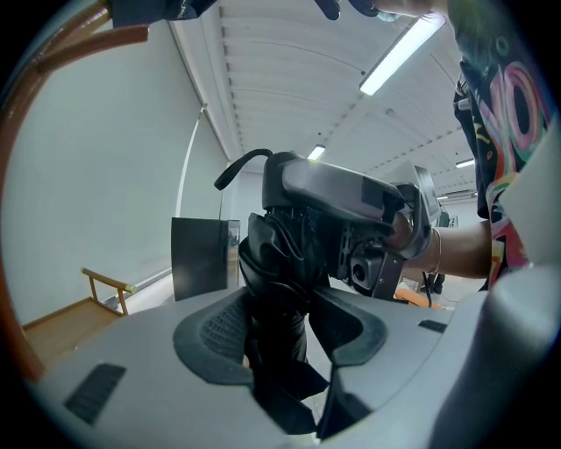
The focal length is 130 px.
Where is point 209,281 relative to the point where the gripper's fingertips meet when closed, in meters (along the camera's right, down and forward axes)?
(-0.499, 0.343, 0.705)

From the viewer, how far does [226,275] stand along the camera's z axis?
0.843m

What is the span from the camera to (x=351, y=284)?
5.12 inches

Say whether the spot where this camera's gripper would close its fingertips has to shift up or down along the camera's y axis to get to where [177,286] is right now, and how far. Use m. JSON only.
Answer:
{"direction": "down", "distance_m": 0.383}

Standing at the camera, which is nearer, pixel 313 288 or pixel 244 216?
pixel 313 288

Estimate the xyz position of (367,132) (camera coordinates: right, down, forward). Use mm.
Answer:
(1788, -1880, 2118)

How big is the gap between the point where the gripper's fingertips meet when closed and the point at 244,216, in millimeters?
3960

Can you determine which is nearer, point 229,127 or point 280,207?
point 280,207

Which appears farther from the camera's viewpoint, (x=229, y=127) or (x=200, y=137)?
(x=229, y=127)

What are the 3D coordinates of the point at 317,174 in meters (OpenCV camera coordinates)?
(0.023, -0.031, 0.078)

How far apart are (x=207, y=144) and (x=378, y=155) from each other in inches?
156.14

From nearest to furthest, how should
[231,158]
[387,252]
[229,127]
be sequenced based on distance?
[387,252] → [229,127] → [231,158]

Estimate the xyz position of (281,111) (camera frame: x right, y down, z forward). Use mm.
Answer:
(19, -1961, 1905)

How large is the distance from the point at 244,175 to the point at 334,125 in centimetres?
291.7

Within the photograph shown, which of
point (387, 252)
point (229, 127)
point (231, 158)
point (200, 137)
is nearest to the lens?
point (387, 252)

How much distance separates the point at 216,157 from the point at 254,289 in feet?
9.345

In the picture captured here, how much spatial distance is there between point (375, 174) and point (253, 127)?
3933 millimetres

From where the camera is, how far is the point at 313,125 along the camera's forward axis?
7.271ft

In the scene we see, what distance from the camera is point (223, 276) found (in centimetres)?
84.1

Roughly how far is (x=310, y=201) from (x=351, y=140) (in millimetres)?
3433

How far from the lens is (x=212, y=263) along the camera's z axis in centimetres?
81.0

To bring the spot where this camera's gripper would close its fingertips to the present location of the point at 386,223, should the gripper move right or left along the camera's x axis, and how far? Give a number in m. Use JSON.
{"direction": "right", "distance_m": 0.077}

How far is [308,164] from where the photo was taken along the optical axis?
0.257 feet

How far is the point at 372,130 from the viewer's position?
6.601 feet

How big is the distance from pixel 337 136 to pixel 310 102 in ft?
3.231

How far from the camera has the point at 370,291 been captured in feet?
0.343

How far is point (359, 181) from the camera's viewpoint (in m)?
0.078
